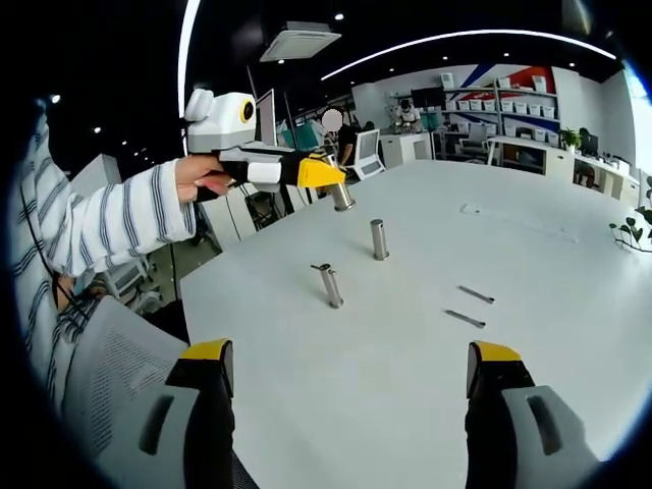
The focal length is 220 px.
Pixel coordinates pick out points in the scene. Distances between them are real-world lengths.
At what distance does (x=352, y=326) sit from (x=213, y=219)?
76.51 inches

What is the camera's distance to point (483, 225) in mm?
360

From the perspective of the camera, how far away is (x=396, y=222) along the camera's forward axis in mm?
448

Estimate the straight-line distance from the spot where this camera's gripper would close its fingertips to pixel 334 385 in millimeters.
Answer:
90

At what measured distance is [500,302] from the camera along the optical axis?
0.207 meters

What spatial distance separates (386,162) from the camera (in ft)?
10.849

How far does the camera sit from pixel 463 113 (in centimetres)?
360.5

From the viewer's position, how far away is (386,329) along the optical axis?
22.8 centimetres

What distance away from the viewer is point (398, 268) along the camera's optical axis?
317 millimetres

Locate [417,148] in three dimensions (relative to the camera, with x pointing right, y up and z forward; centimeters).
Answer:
(134.7, 176.4, 327.8)

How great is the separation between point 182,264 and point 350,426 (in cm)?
315.5

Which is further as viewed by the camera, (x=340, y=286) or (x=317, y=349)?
(x=340, y=286)

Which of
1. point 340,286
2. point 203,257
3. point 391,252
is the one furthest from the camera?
point 203,257

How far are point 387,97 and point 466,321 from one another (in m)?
6.098

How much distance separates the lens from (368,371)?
0.188 metres

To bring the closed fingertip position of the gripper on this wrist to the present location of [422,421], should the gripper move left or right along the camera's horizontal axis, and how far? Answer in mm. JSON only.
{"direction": "right", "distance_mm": 66}

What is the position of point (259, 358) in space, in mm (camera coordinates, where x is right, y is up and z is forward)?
(-96, -130, 224)

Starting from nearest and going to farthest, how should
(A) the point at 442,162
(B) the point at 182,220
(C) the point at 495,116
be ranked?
1. (B) the point at 182,220
2. (A) the point at 442,162
3. (C) the point at 495,116

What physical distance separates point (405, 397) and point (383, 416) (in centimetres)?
2.6

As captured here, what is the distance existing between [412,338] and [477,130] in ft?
17.056

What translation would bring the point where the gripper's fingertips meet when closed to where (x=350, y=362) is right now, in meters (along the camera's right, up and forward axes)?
(0.008, -0.054, 0.076)

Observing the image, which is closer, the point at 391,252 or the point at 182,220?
the point at 182,220

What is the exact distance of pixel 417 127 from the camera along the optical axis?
11.546 feet

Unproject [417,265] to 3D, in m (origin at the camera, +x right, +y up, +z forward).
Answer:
(0.118, -0.023, 0.312)

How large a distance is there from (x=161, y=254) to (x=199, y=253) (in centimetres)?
147.5

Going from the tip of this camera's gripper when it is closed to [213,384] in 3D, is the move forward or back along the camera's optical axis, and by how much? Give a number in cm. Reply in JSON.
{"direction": "back", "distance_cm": 6.5}
